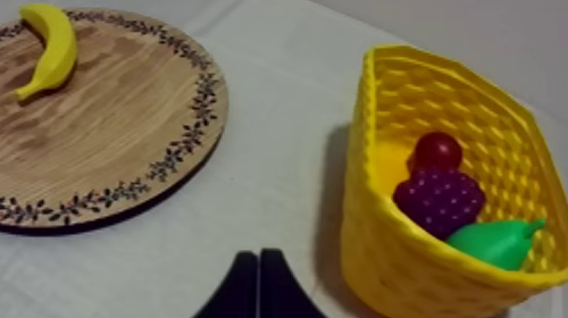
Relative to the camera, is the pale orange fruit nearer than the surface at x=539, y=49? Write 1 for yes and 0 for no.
No pale orange fruit in this image
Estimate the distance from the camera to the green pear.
Approximately 26.8 cm
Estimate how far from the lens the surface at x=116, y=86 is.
Approximately 39.1 cm
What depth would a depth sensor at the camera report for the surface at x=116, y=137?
Approximately 34.7 cm
